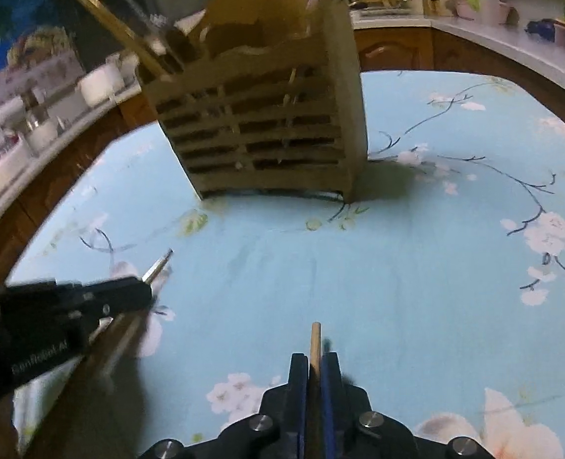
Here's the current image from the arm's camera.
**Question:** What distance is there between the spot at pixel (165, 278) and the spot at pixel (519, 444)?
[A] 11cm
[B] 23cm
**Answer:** B

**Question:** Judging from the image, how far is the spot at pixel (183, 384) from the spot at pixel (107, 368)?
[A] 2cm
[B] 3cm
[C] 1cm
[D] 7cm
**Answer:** D

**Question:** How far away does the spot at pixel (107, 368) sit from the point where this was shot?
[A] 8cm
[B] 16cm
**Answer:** B

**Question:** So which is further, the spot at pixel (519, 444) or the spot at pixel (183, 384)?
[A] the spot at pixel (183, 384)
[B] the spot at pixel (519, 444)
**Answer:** A

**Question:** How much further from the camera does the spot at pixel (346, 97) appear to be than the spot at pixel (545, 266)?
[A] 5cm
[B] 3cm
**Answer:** A

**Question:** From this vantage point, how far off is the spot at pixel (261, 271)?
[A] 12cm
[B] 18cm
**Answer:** B

